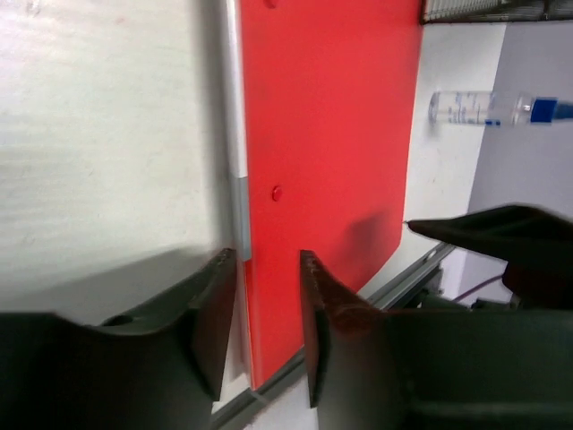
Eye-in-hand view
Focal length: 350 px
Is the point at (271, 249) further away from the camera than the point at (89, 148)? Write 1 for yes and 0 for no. 1
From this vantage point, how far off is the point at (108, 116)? 125 millimetres
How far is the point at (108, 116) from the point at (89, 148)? 13 millimetres
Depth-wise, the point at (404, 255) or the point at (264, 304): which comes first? The point at (264, 304)
